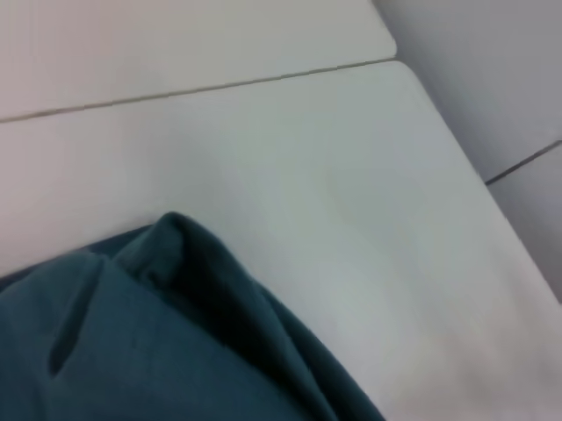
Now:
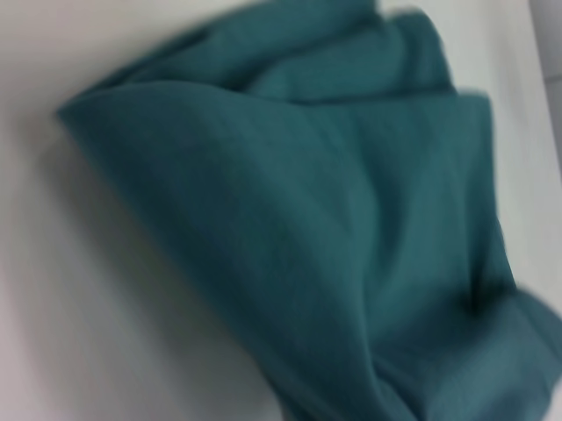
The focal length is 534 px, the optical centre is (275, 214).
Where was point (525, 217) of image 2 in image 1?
[472, 378]
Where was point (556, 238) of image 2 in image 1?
[538, 358]
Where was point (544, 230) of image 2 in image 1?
[513, 365]
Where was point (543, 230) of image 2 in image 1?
[512, 367]
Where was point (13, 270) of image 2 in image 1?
out of view
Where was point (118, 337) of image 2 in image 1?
out of view
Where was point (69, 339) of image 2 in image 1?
out of view
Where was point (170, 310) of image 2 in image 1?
out of view
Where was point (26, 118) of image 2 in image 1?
out of view
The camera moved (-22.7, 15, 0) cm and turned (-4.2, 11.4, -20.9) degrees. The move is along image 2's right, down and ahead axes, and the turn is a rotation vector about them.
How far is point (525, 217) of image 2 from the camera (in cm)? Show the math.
Same point in image 1: (472, 378)
Lens distortion: small
With the camera's turn undone = (472, 378) rotated by (4.2, -11.4, 20.9) degrees = (298, 368)
Shift in x = 298 - 525 = -227 px
Pixels from centre = 298 - 275 = 23 px
Depth = (focal length * move right - pixels from centre * move ahead) / shift = (534 * (-22.7) - 23 * 0) / (-227) = (-12121.8 - 0) / (-227) = -12121.8 / (-227) = 53.4 cm
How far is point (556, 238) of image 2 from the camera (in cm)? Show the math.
Same point in image 1: (538, 358)
Lens distortion: small
With the camera's turn undone = (538, 358) rotated by (4.2, -11.4, 20.9) degrees = (360, 369)
Shift in x = 360 - 556 = -196 px
Pixels from centre = 360 - 275 = 85 px
Depth = (focal length * move right - pixels from centre * move ahead) / shift = (534 * (-22.7) - 85 * 0) / (-196) = (-12121.8 - 0) / (-196) = -12121.8 / (-196) = 61.8 cm
